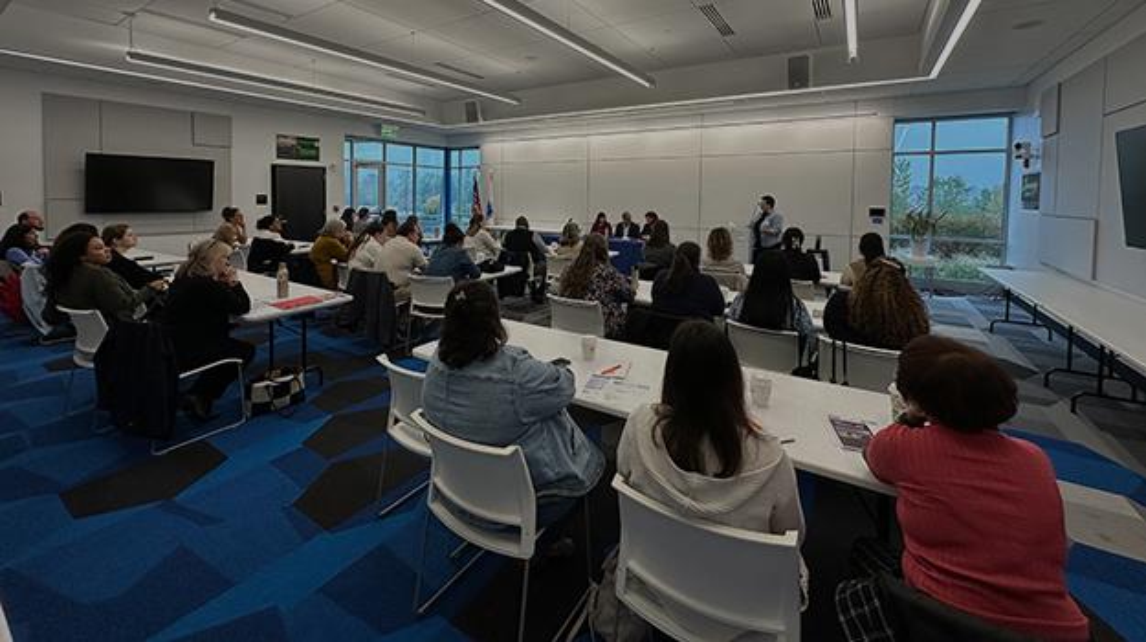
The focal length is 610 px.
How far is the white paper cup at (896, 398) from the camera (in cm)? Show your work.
Opposite edges: (891, 382), (898, 419)
Physical span ~ 12.5 cm
Span in pixels = sqrt((898 - 891)**2 + (419 - 382)**2) = 38 px
Depth = focal length * physical span / span in pixels = 610 * 12.5 / 38 = 200.7 cm
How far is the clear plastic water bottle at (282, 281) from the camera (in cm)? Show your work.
Opposite edges: (282, 262), (283, 298)
Physical span ~ 27.5 cm
Span in pixels = sqrt((283 - 282)**2 + (298 - 262)**2) = 36 px
Depth = focal length * physical span / span in pixels = 610 * 27.5 / 36 = 466.0 cm
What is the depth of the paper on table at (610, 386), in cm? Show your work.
Opposite edges: (580, 386), (648, 395)
Physical span ~ 28.0 cm
Span in pixels = sqrt((648 - 580)**2 + (395 - 386)**2) = 69 px
Depth = focal length * physical span / span in pixels = 610 * 28.0 / 69 = 247.5 cm
